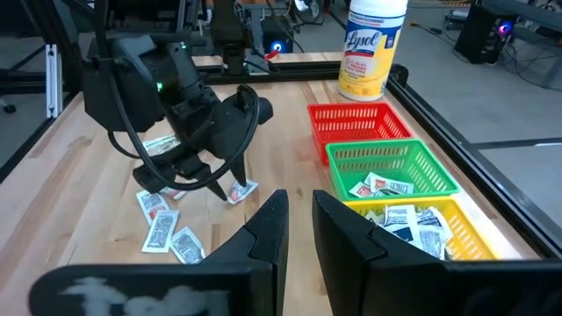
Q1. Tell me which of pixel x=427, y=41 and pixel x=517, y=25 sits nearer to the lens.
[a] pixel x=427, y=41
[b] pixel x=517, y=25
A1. [b] pixel x=517, y=25

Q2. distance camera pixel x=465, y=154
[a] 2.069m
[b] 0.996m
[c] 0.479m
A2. [c] 0.479m

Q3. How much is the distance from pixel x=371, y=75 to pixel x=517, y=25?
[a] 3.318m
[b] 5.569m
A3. [a] 3.318m

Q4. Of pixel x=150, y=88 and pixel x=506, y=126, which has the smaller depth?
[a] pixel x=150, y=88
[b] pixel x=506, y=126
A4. [a] pixel x=150, y=88

